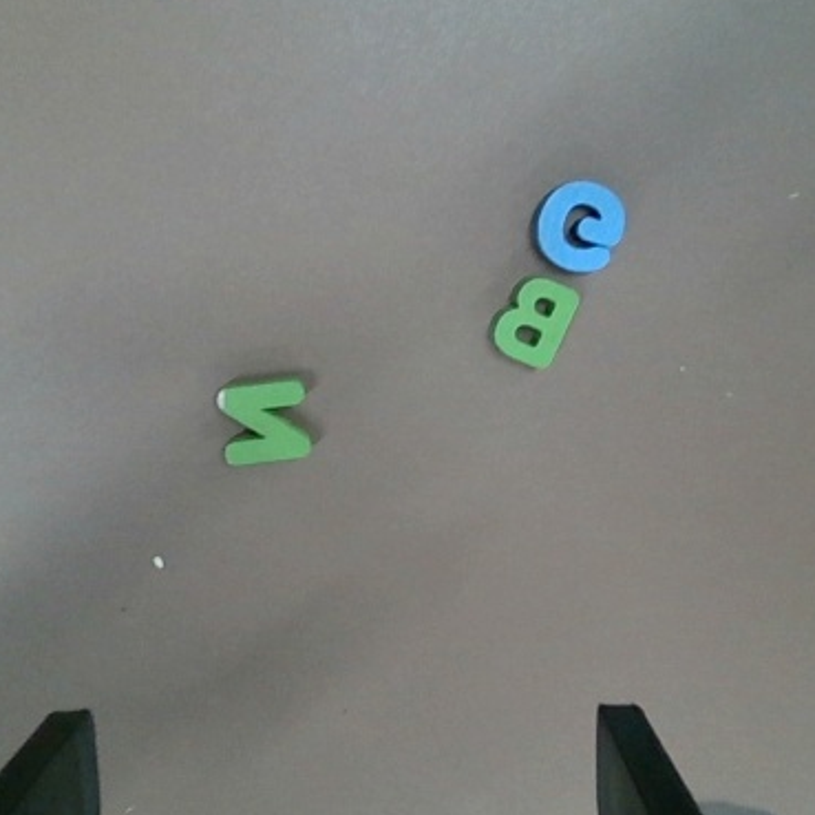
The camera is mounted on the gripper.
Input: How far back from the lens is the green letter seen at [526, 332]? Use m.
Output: roughly 0.318 m
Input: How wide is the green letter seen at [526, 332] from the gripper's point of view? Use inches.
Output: roughly 0.9 in
